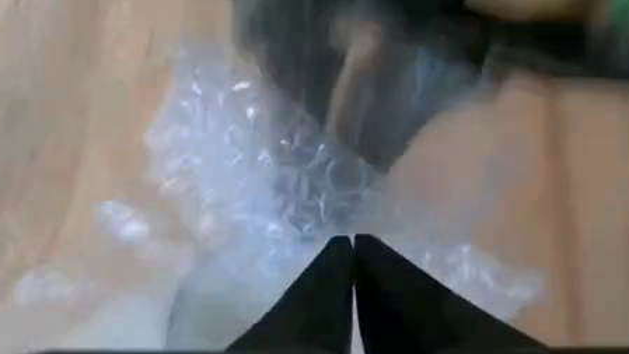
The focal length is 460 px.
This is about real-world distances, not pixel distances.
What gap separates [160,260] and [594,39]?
241 mm

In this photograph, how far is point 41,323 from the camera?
0.257 metres

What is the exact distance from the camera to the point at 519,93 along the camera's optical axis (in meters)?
0.312

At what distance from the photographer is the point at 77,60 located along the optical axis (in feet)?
1.024

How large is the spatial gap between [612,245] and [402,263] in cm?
25.2

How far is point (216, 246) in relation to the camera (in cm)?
27.1

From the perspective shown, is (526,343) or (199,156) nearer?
(526,343)

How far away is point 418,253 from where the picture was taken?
0.275 meters

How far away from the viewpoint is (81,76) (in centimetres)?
30.9

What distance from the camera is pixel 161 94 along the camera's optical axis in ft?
1.002

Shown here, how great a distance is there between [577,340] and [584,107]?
0.507 ft

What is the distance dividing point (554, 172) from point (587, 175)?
0.022 meters

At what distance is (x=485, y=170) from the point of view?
29.3 cm

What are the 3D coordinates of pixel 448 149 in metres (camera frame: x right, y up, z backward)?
(0.088, 0.018, -0.298)

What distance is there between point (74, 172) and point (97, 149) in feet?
0.067

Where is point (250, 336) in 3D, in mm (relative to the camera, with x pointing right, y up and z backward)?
(-9, -22, -61)

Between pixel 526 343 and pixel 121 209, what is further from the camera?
pixel 121 209

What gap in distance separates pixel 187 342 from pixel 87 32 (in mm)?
224

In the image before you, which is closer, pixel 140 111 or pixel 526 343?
pixel 526 343

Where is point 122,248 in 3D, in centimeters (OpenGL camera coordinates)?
(-11.6, -4.3, -27.2)

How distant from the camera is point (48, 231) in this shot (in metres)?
0.275
